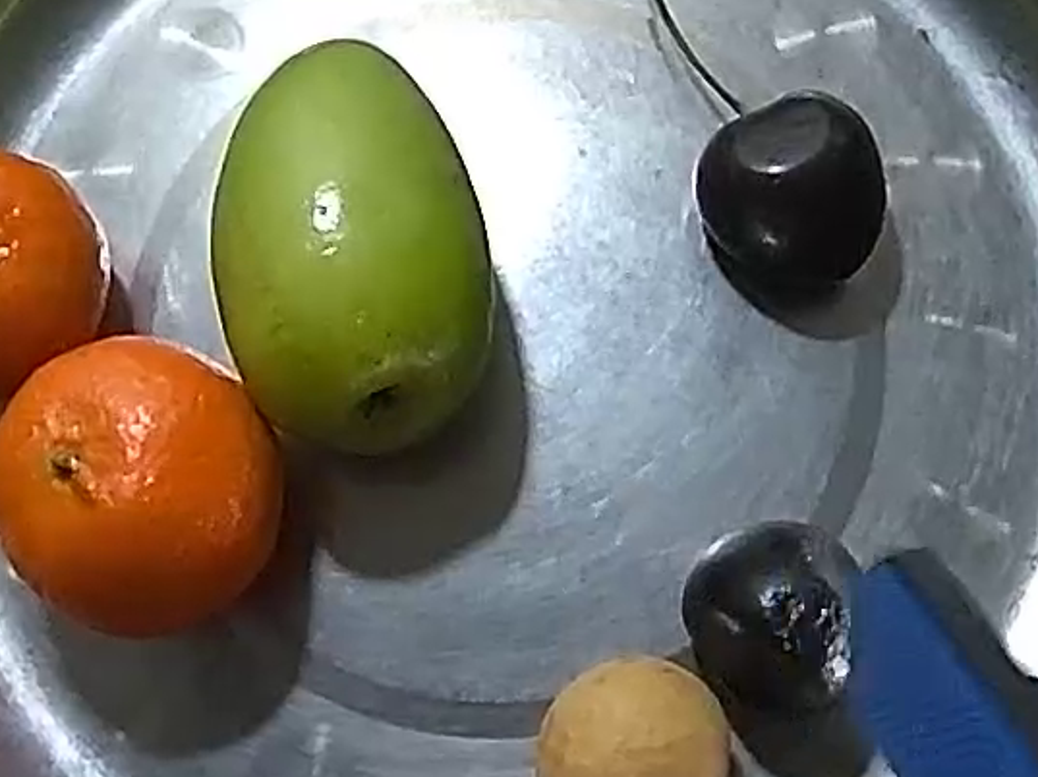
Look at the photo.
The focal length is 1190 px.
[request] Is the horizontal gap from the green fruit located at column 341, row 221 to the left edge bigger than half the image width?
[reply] No.
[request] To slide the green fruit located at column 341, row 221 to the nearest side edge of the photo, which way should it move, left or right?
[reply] Left.
